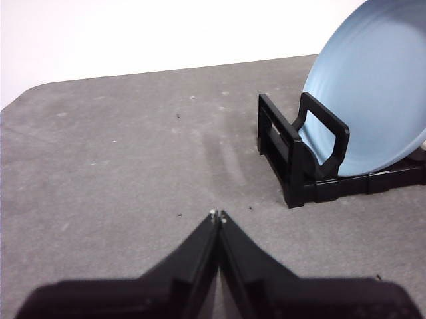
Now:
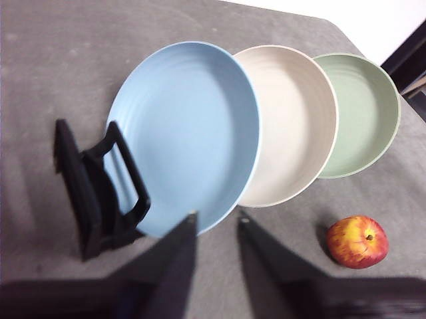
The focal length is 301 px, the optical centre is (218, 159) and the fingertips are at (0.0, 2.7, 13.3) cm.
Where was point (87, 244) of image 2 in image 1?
[290, 178]
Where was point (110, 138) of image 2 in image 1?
[303, 108]
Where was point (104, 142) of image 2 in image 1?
[297, 118]
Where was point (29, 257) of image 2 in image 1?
[243, 200]
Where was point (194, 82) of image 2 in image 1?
[378, 37]
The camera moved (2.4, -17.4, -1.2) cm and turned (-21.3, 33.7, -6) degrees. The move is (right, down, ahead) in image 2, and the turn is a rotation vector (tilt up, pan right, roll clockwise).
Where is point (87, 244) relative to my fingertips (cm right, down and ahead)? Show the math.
In image 1: (290, 178)
Lens distortion: small
Without the rotation = (290, 178) rotated by (21.3, -33.7, 6) degrees = (108, 56)
Parallax in y = 56 - 244 = -188 px
Pixels from centre = 56 - 159 = -103 px
Depth = (focal length * move down - pixels from centre * move ahead) / parallax = (301 * (-17.4) - (-103) * (-1.2)) / (-188) = (-5237.4 - 123.6) / (-188) = -5361 / (-188) = 28.5 cm
Right of the camera ≈ -12.2 cm
Down from the camera ≈ 7.9 cm
From the fingertips = (right, down, depth) - fingertips = (-12.2, 7.9, 28.5) - (0.0, 2.7, 13.3) = (-12.2, 5.2, 15.2) cm
If I closed now, would that point be between the fingertips? no
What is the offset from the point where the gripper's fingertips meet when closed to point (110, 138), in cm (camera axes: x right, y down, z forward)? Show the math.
In image 1: (303, 108)
Lens distortion: small
Without the rotation = (303, 108) rotated by (21.3, -33.7, 6) degrees = (130, -24)
Parallax in y = -24 - 138 = -162 px
Pixels from centre = -24 - 159 = -183 px
Depth = (focal length * move down - pixels from centre * move ahead) / parallax = (301 * (-17.4) - (-183) * (-1.2)) / (-162) = (-5237.4 - 219.6) / (-162) = -5457 / (-162) = 33.7 cm
Right of the camera = (x - centre x) * depth / focal length = (110 - 218) * 33.7 / 301 = -12.1 cm
Down from the camera = (y - centre y) * depth / focal length = (138 - 159) * 33.7 / 301 = -2.4 cm
From the fingertips = (right, down, depth) - fingertips = (-12.1, -2.4, 33.7) - (0.0, 2.7, 13.3) = (-12.1, -5.1, 20.4) cm
If I closed now, would that point be between the fingertips? no
